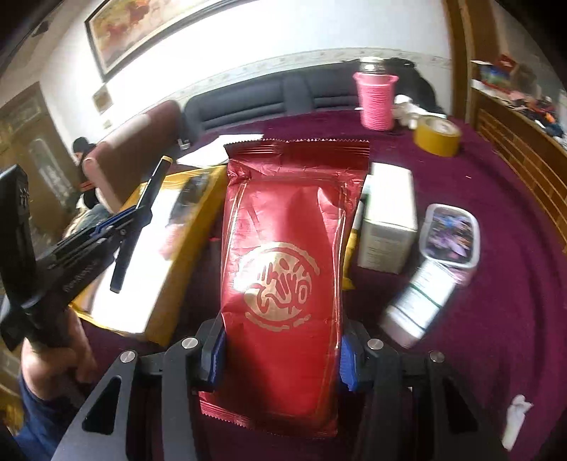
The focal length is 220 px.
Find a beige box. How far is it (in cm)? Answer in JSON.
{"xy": [388, 234], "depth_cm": 17.1}
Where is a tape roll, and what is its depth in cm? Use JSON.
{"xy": [436, 135], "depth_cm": 30.9}
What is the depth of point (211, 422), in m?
0.15
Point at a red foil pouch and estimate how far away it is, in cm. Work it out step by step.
Location: (294, 194)
Endpoints: (221, 277), (340, 289)
Span in the image = √((340 - 221)² + (289 - 277)²) = 120 px
Physical span ≈ 5.6 cm
Distance from the camera = focal length · physical span / span in the image = 220 · 5.6 / 120 = 10.3 cm
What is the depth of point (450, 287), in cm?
14.9
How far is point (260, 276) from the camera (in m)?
0.10
